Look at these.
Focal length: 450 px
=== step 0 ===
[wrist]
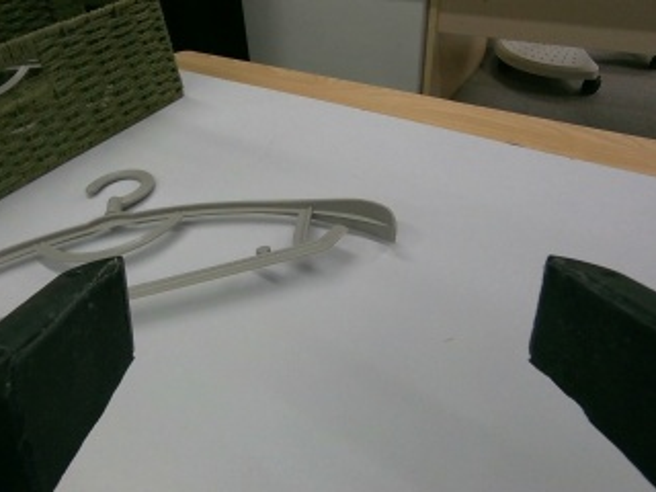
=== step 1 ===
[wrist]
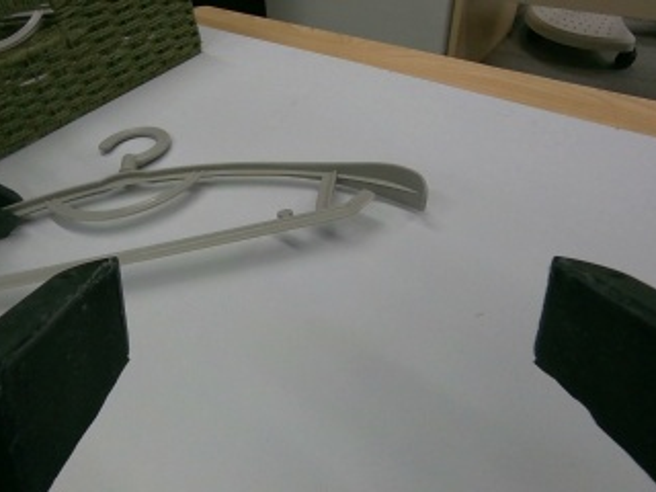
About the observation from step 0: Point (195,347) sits 0.267 metres from the camera.
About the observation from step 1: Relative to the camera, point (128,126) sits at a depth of 0.407 metres.
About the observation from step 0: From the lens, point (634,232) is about 0.320 metres away.
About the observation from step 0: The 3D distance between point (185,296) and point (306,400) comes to 0.115 metres.
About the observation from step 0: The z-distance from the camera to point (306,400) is 0.240 metres.
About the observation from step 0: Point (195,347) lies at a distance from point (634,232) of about 0.302 metres.
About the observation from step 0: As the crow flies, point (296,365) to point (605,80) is 1.981 metres.
